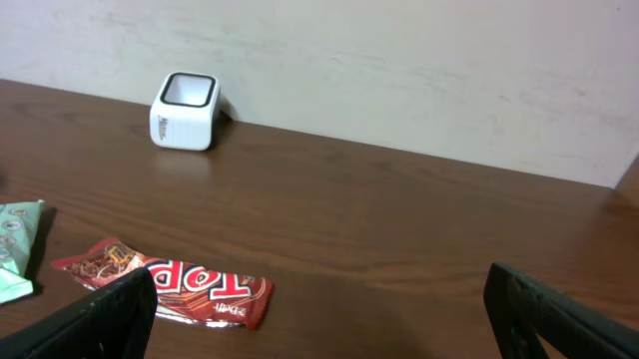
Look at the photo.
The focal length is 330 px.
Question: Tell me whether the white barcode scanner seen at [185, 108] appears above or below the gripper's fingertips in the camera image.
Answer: above

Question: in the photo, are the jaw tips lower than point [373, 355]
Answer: no

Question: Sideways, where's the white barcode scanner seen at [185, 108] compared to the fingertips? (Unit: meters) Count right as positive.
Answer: -0.189

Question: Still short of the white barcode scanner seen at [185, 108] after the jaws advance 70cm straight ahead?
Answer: no

